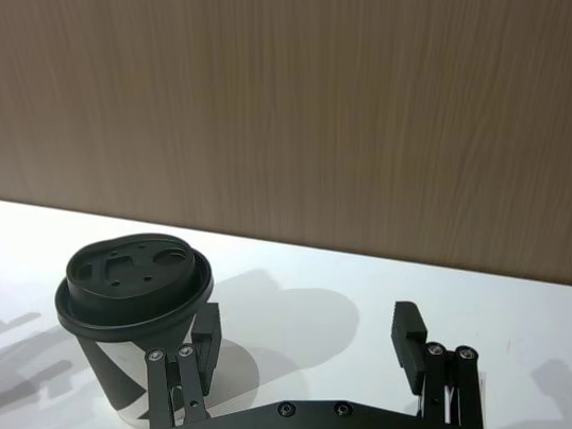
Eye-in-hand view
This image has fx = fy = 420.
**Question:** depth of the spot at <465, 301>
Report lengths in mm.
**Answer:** 351 millimeters from the camera.

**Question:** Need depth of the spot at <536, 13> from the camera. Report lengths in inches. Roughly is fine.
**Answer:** Around 11 inches.

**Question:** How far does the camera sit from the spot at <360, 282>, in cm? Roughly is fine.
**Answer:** The camera is 38 centimeters from the spot at <360, 282>.

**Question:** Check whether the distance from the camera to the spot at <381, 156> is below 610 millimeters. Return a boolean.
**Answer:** True

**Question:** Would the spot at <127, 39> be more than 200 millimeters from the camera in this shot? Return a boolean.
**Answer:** True

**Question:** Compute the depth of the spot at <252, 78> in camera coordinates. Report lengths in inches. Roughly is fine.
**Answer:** Approximately 15 inches.

